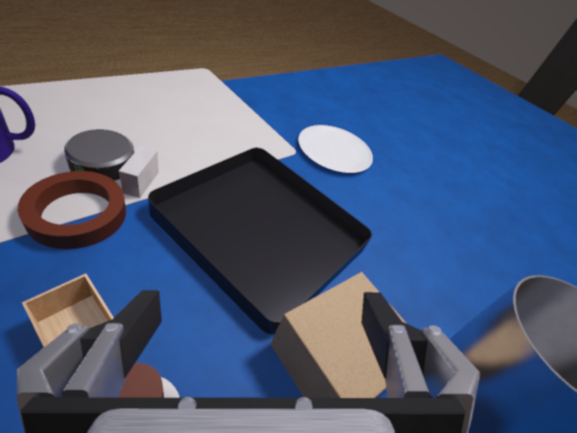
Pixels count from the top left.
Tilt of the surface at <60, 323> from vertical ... 90 deg
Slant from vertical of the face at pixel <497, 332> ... 1 deg
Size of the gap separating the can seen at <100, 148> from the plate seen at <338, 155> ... 27.9 centimetres
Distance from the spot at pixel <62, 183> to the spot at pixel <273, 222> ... 27.2 centimetres
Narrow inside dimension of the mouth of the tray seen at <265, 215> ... 20.6 centimetres
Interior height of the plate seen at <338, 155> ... 0.9 centimetres
